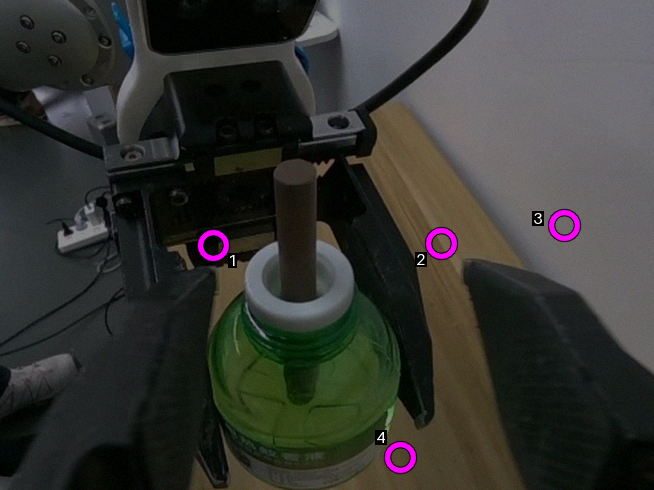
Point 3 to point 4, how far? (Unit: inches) Close to 10.5 in.
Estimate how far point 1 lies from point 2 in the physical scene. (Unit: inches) That's roughly 13.4 in.
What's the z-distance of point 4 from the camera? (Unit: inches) Maybe 12.9 in.
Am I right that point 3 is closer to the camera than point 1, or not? No
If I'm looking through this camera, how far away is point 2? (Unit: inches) Its depth is about 18.7 in.
